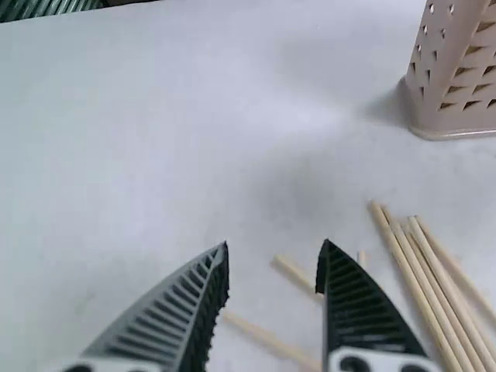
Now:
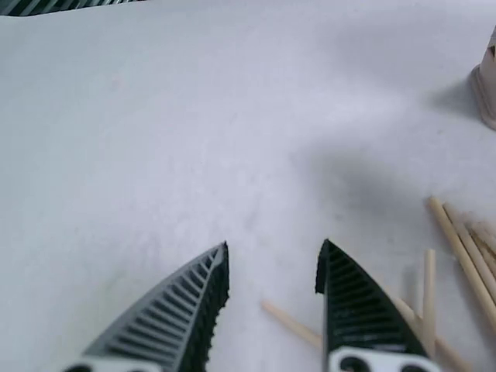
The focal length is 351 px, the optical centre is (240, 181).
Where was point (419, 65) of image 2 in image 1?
[354, 77]
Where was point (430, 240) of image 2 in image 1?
[371, 241]
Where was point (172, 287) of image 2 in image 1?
on the gripper
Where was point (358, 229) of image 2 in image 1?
[311, 236]
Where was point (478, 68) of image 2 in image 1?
[404, 79]
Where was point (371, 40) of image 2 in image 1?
[310, 54]
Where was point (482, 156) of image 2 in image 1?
[410, 161]
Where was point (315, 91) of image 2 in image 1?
[263, 108]
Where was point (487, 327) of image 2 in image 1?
[422, 311]
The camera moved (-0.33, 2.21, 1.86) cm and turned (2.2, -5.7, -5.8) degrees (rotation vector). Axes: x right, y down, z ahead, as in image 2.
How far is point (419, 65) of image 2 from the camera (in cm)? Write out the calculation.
Same point in image 1: (354, 77)
Lens distortion: small
With the camera's turn undone = (354, 77) rotated by (-2.2, 5.7, 5.8) degrees = (402, 102)
Shift in y = 102 − 65 = 37 px
Pixels from centre = 102 − 181 = -79 px
Depth = (focal length × move down − pixels from centre × move ahead) / shift = (351 × 2.21 − (-79) × 1.86) / 37 = (775.71 − (-146.94)) / 37 = 922.65 / 37 = 24.9 cm
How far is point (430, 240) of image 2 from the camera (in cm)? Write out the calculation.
Same point in image 1: (371, 241)
Lens distortion: small
With the camera's turn undone = (371, 241) rotated by (-2.2, 5.7, 5.8) degrees = (406, 273)
Shift in y = 273 − 240 = 33 px
Pixels from centre = 273 − 181 = 92 px
Depth = (focal length × move down − pixels from centre × move ahead) / shift = (351 × 2.21 − 92 × 1.86) / 33 = (775.71 − 171.12) / 33 = 604.59 / 33 = 18.3 cm
